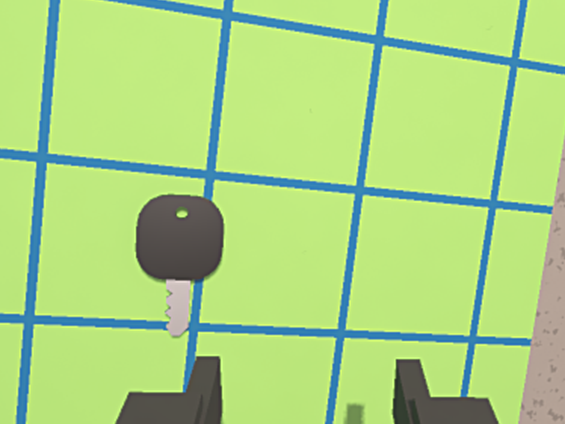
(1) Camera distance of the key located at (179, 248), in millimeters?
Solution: 187 mm
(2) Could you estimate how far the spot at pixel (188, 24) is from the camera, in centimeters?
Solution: 17.9 cm
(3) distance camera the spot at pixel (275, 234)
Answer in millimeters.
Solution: 195 mm
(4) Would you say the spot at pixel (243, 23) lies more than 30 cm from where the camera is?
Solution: no
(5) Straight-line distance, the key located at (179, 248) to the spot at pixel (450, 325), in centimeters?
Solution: 10.4 cm
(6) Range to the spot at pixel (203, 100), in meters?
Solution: 0.184 m
